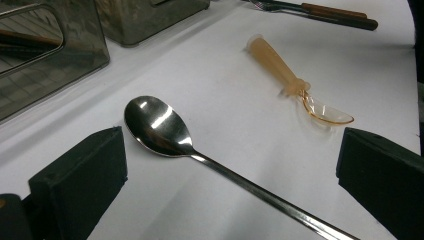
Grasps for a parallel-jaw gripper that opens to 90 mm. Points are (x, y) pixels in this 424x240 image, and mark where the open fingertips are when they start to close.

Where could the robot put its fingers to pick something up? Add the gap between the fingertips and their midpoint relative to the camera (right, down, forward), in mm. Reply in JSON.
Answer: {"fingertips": [[128, 158], [183, 109]], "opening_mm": 55, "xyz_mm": [-37, 8, 152]}

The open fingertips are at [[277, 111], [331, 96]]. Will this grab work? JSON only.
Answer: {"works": false, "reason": "slips"}

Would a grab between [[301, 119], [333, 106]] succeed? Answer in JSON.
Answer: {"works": false, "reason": "misses"}

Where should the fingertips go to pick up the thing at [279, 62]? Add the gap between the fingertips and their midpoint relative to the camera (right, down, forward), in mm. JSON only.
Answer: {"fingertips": [[253, 70], [293, 67]], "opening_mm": 45, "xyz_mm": [62, -52, 219]}

